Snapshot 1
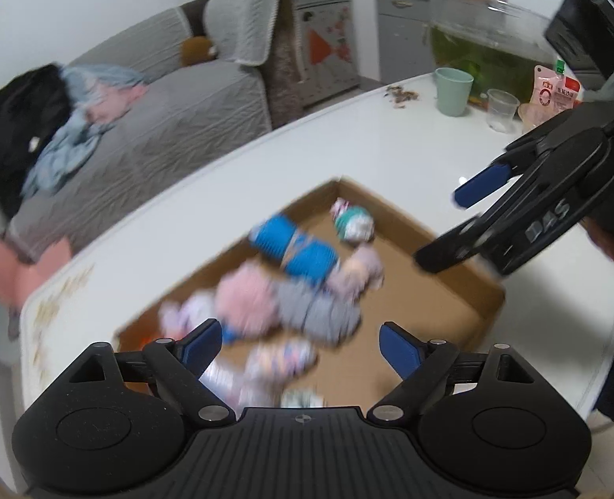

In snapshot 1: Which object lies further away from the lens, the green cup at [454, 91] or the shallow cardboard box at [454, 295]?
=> That would be the green cup.
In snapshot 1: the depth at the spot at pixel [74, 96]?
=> Estimated at 0.810 m.
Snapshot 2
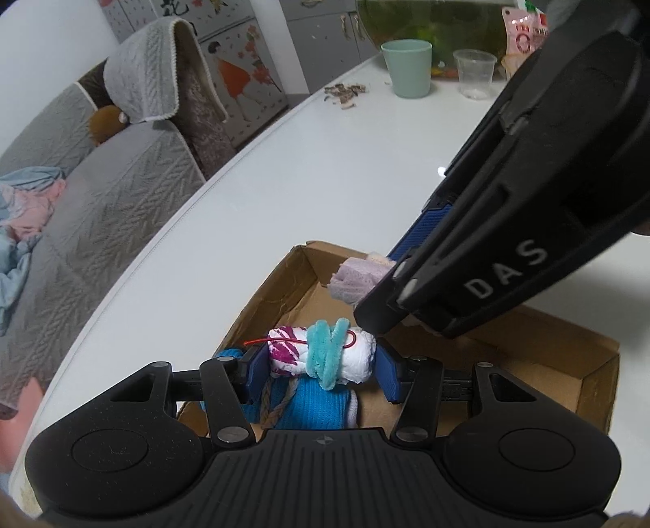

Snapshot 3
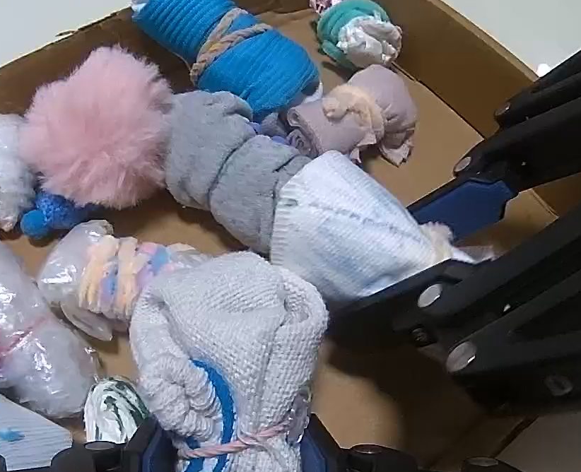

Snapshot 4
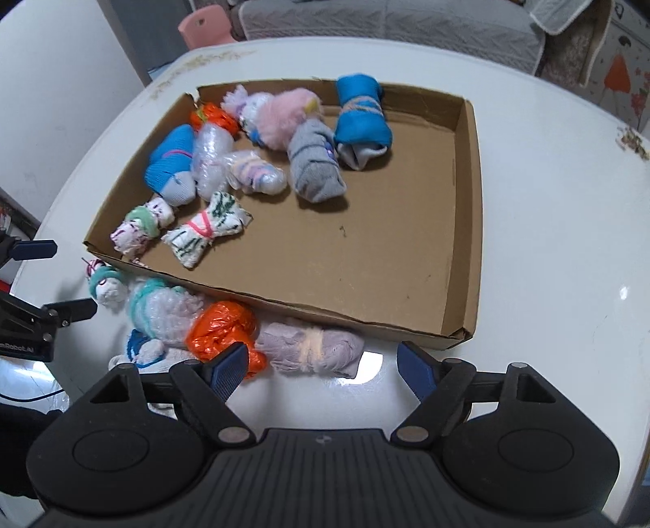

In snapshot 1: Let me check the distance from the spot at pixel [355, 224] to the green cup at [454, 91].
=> Roughly 0.361 m.
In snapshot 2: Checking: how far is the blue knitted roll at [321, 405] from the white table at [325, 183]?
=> It comes to 0.229 m.
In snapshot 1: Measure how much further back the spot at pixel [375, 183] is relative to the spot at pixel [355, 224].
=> Close to 0.083 m.
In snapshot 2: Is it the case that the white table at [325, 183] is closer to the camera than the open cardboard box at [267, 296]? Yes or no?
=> No
